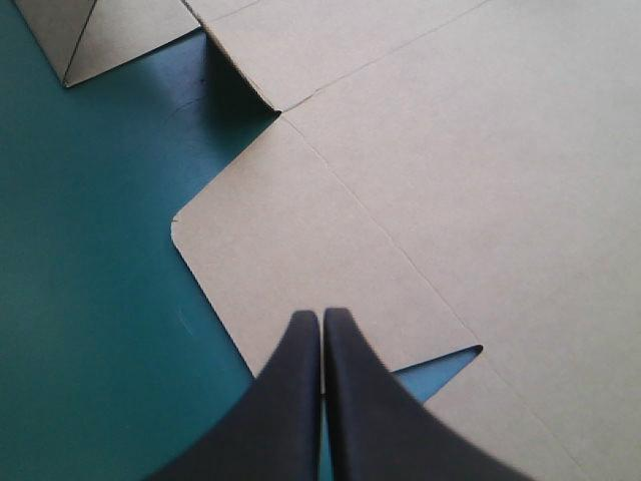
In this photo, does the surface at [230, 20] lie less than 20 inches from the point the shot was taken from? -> Yes.
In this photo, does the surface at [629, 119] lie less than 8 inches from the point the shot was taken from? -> No.
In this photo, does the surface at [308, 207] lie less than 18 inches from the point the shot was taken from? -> Yes.
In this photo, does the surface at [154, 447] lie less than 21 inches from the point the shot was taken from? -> Yes.
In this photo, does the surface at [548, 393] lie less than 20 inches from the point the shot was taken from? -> Yes.
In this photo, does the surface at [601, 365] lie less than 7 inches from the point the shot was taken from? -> No.
